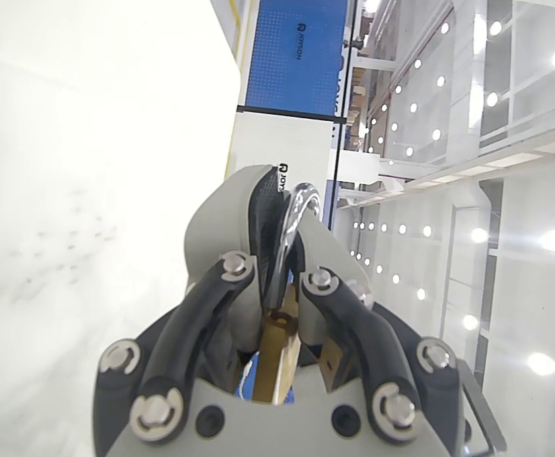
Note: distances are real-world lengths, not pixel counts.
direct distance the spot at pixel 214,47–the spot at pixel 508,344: 5.751 metres
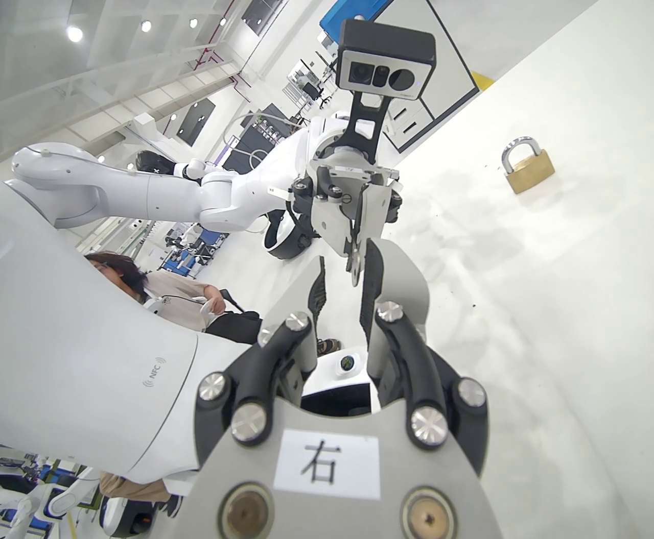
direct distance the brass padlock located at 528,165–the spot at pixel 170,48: 6.695 metres
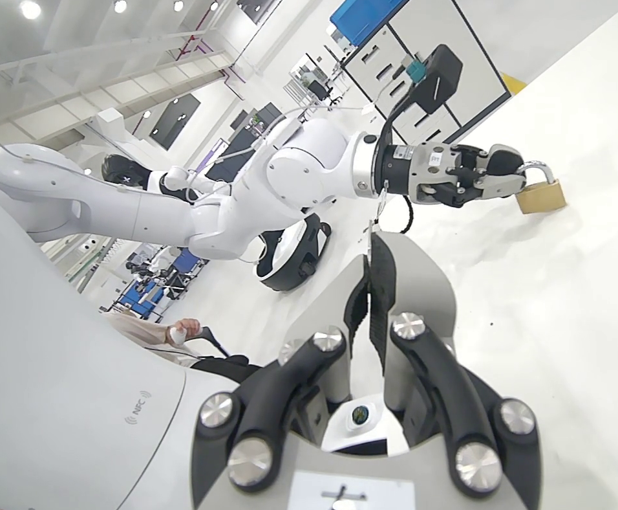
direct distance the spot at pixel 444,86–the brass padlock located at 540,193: 0.160 metres
